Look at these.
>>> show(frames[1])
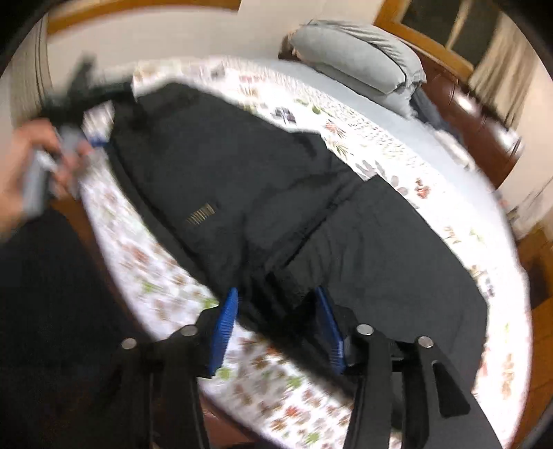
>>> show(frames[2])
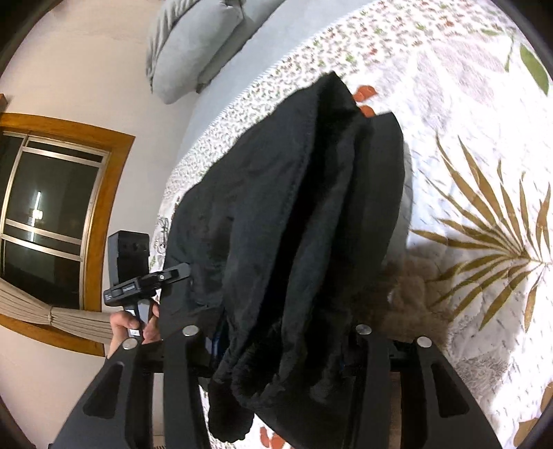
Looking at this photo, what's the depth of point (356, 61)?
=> About 16.7 centimetres
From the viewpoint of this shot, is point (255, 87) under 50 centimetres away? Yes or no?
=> Yes
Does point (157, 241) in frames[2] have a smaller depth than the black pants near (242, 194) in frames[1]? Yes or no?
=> No
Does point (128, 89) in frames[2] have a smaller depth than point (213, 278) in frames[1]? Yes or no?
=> No
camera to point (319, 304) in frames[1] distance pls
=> About 10.4 centimetres
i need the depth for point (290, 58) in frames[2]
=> About 28.7 centimetres
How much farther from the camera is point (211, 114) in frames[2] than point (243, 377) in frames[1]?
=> 44.3 centimetres
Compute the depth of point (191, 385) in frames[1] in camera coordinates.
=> About 4.6 centimetres
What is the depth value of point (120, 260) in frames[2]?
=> About 27.0 centimetres
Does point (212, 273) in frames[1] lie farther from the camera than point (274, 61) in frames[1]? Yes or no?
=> No
